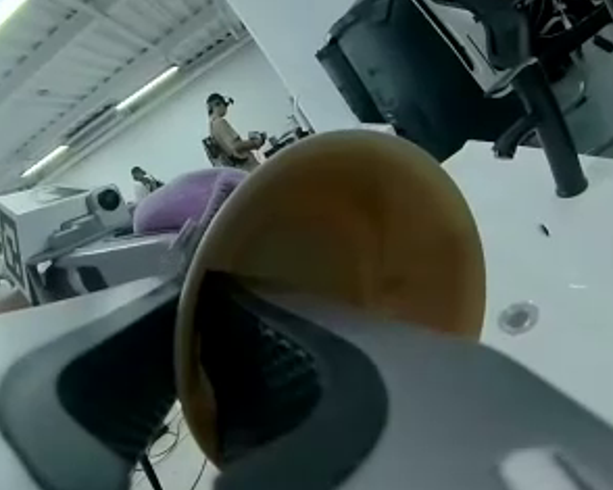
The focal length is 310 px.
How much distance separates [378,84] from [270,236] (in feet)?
5.48

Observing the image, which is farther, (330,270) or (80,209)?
(80,209)

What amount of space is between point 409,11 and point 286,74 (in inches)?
32.40

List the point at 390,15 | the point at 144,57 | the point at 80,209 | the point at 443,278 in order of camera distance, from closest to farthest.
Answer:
the point at 443,278 → the point at 80,209 → the point at 390,15 → the point at 144,57

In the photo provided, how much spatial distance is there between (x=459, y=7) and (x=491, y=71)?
1.135 feet

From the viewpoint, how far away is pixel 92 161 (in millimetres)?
4483

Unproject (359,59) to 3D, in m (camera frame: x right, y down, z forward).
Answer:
(0.340, -0.953, 1.543)

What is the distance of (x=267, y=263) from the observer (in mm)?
139

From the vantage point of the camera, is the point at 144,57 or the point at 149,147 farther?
the point at 149,147

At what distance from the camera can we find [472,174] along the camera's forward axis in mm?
625

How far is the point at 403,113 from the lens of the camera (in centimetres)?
154.8

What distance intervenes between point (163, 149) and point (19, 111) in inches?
90.85

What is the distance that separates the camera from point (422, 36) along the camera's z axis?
1.31 meters

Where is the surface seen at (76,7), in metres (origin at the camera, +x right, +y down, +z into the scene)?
(-1.739, -1.761, 1.510)

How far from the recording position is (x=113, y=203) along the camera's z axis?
0.21 m

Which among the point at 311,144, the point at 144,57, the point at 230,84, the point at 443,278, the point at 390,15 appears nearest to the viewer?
the point at 311,144

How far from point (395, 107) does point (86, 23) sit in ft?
8.51

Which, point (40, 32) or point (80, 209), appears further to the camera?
point (40, 32)

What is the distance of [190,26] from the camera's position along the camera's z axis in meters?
3.14

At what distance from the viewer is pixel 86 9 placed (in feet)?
5.13

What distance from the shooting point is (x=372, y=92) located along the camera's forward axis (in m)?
1.69

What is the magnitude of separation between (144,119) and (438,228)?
5.24 metres

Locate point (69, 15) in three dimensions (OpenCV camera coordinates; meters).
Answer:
(-2.001, -1.886, 1.696)
